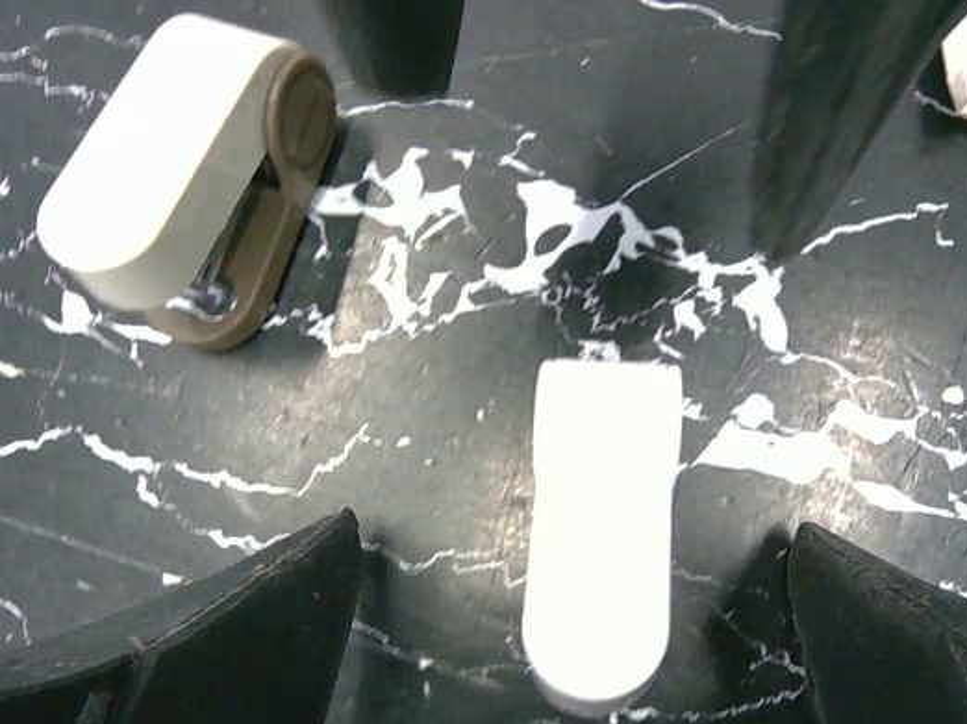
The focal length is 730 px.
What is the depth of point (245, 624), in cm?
10.0
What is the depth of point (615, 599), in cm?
11.1
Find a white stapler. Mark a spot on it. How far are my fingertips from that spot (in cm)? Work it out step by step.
Where the fingertips would meet: pixel (570, 541), depth ≈ 14.9 cm
White stapler: pixel (182, 193), depth ≈ 12.8 cm
Forward = object depth − fingertip depth = 12.8 − 14.9 = -2.1 cm
Right of the fingertips ≈ -6.9 cm
Down from the fingertips ≈ -6.4 cm
Straight-line distance = √(forward² + right² + down²) = √((-2.1)² + (-6.9)² + (-6.4)²) = 9.6 cm
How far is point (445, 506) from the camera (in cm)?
15.8
